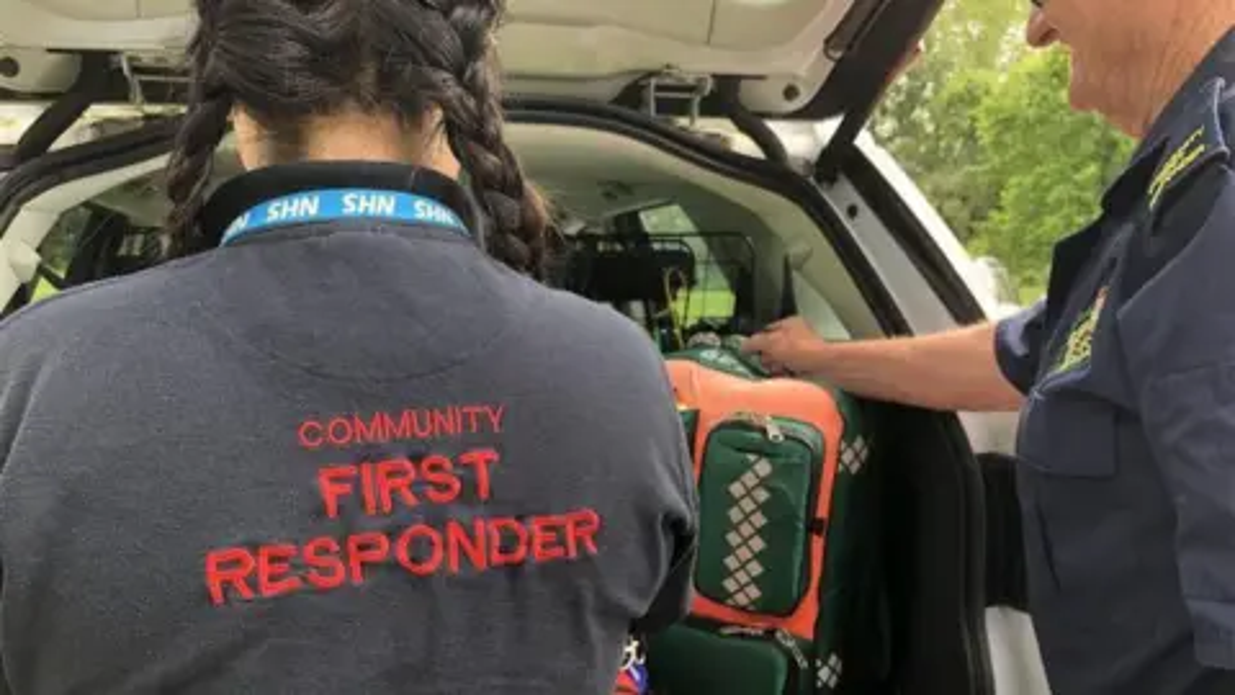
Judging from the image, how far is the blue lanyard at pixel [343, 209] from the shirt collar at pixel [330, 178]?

0.02 m

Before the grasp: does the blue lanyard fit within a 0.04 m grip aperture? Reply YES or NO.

YES

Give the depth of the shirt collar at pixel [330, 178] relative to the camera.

1.22 m

